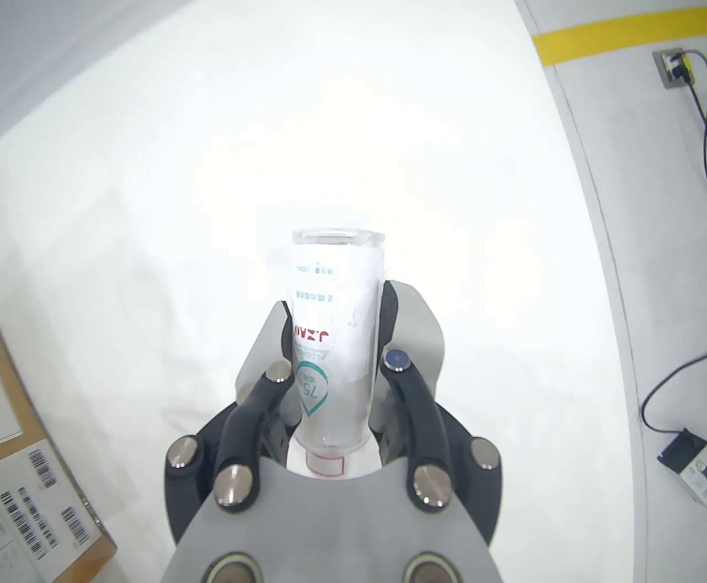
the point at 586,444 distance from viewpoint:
16 centimetres
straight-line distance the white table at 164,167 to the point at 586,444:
32 centimetres
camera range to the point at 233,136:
16 centimetres
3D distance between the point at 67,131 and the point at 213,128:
12 centimetres
